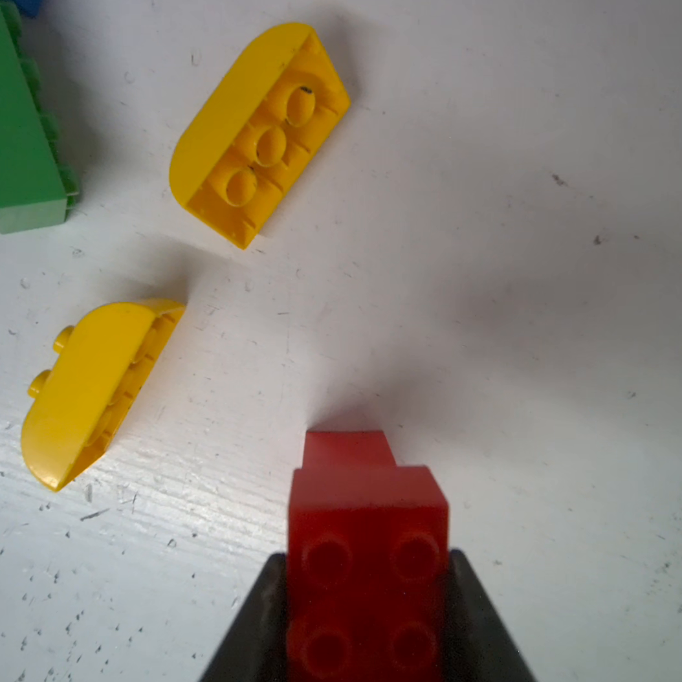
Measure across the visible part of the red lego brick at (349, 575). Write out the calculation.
Actual size ≈ 3.0 cm
Edges: (287, 575), (445, 575)
Apparent size = 445 − 287 = 158 px
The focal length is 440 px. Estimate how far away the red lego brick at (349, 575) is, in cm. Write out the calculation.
Depth = focal length × actual size ÷ apparent size = 440 × 3.0 ÷ 158 = 8.4 cm
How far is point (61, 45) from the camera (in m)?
0.15
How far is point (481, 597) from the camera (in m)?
0.08
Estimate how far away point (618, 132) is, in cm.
18.0
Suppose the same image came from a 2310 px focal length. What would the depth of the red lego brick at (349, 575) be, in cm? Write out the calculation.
Depth = focal length × actual size ÷ apparent size = 2310 × 3.0 ÷ 158 = 43.9 cm
